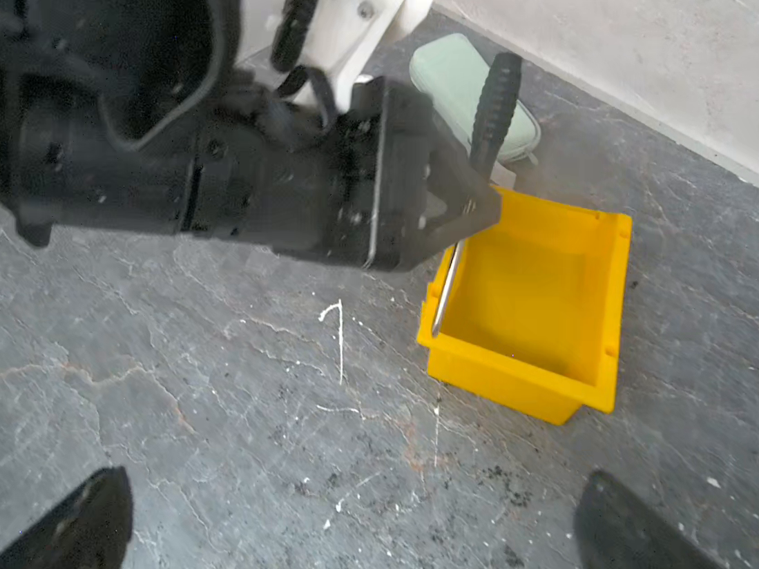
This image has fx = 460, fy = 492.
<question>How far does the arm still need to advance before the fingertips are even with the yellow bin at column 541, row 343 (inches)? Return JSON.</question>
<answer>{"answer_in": 9.0}</answer>
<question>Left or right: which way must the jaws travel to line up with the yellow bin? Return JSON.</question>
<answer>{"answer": "right"}</answer>
